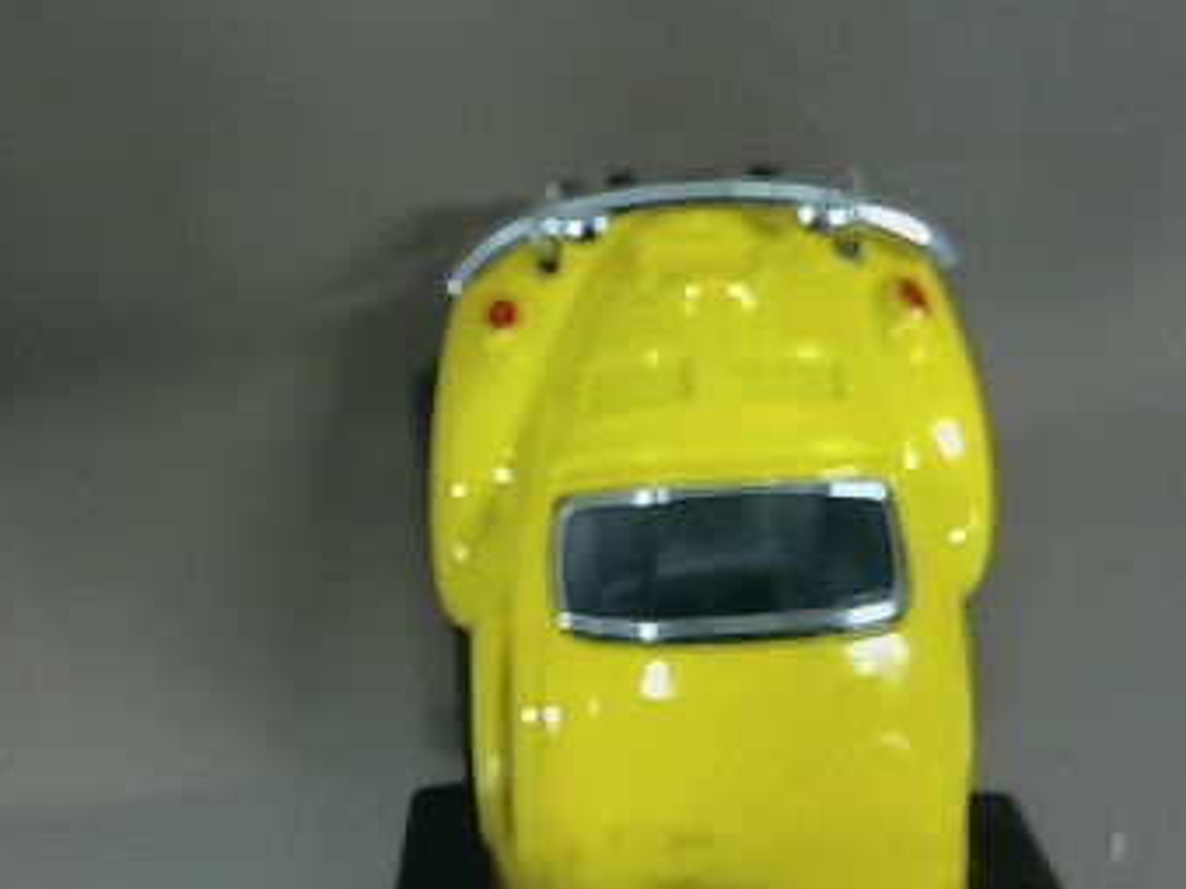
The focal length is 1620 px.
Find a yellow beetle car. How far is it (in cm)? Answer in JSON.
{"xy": [708, 484], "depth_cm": 12.6}
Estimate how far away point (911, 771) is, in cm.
12.6
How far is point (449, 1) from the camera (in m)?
0.146
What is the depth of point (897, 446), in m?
0.129
